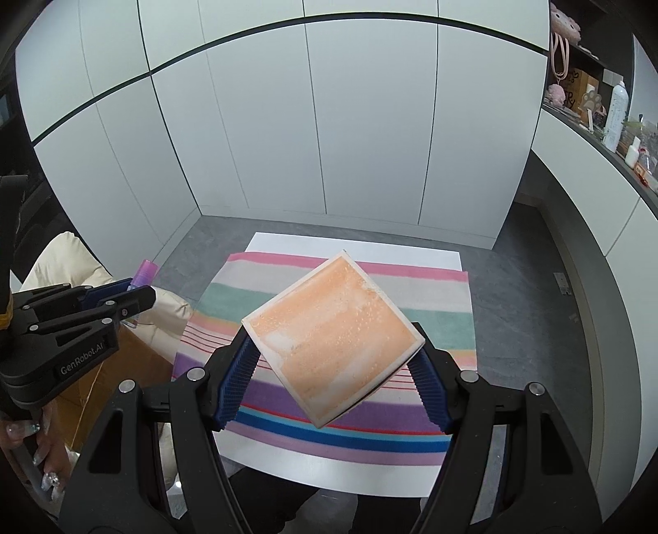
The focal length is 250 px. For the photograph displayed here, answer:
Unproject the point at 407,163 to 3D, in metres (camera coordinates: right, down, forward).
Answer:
(0.322, -0.399, 0.966)

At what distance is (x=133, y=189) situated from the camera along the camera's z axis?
38.22 inches

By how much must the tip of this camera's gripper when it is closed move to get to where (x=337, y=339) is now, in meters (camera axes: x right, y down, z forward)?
(0.001, -0.010, -0.047)

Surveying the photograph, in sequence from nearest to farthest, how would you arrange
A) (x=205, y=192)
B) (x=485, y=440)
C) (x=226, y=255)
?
(x=485, y=440)
(x=226, y=255)
(x=205, y=192)

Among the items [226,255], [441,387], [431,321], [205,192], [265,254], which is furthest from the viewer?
[205,192]

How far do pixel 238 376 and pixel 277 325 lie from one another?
0.077 feet

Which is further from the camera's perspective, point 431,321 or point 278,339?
point 431,321

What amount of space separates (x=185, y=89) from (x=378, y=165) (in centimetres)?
102.0

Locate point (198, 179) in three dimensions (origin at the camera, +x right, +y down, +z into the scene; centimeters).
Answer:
(-79.7, -48.3, 132.5)

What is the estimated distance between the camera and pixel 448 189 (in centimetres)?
99.8

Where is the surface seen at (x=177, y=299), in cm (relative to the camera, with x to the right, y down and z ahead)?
(-33.4, 8.7, 47.9)

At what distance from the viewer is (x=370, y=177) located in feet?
3.496

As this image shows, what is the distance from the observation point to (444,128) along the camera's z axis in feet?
2.636

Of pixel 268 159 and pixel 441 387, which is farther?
pixel 268 159

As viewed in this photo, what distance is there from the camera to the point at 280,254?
0.615 meters

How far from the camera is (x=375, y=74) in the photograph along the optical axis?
720 millimetres

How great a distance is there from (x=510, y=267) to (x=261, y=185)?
1.368 metres

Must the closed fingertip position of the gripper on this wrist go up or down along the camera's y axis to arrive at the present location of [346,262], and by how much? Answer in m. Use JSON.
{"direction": "up", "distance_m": 0.036}

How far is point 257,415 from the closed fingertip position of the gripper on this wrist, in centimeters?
35.5

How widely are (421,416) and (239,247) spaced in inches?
47.25

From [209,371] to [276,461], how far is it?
38.1 centimetres

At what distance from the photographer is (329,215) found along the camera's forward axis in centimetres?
129.9

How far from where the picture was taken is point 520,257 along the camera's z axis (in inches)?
43.35

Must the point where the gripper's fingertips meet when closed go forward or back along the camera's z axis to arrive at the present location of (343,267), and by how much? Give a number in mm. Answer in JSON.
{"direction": "back", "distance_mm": 36}

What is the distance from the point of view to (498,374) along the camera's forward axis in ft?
2.434

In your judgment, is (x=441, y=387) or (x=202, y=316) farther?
(x=202, y=316)
